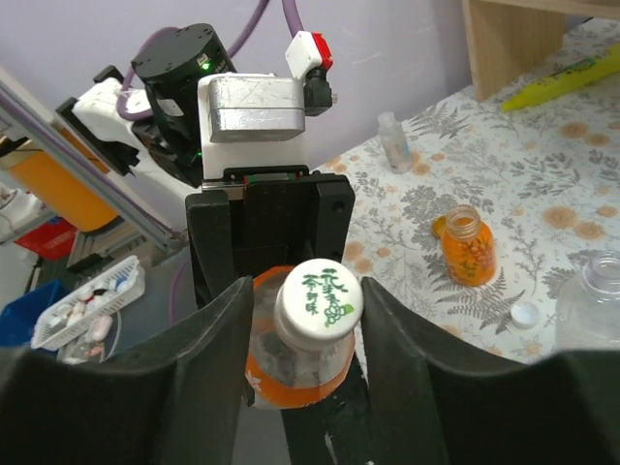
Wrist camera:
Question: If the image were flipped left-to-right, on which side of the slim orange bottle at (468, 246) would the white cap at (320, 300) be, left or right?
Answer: right

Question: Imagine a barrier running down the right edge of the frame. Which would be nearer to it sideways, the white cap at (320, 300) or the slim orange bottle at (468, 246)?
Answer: the slim orange bottle

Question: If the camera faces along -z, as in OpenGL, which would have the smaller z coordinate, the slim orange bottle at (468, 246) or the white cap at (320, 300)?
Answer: the slim orange bottle

